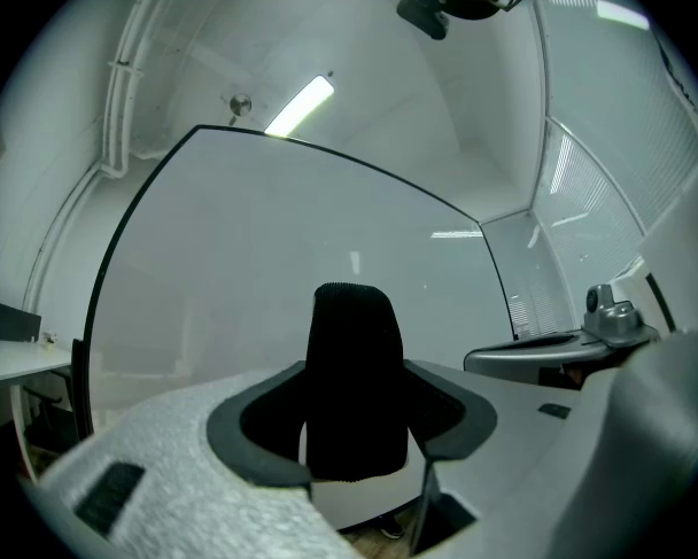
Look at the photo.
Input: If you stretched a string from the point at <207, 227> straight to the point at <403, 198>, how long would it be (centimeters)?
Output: About 50.5 centimetres.
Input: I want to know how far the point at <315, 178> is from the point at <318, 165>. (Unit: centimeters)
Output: About 5.7 centimetres.
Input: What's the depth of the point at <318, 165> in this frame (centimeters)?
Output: About 39.1 centimetres.
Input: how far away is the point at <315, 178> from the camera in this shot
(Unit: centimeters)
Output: About 36.8 centimetres.
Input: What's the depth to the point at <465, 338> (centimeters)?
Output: About 38.8 centimetres.
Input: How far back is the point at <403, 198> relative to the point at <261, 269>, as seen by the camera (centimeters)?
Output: About 24.1 centimetres.
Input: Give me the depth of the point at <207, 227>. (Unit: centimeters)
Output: About 23.2 centimetres.
